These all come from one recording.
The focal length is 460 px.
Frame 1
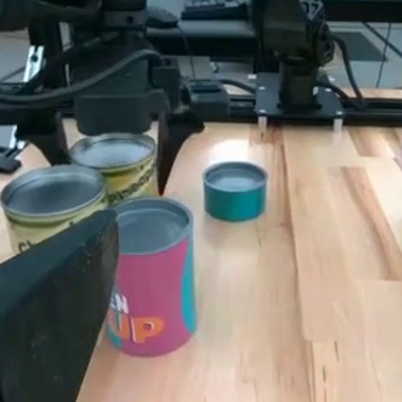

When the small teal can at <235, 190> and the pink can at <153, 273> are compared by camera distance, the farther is the small teal can.
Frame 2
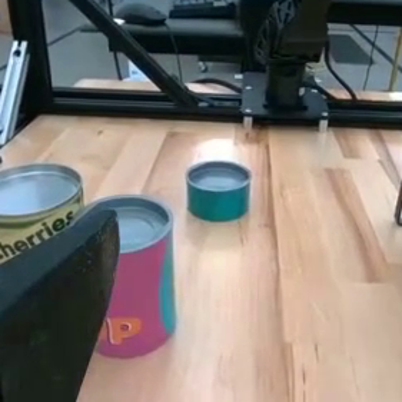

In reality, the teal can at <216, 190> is 5.9 centimetres wide.
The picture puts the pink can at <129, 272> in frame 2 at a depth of 26.8 centimetres.
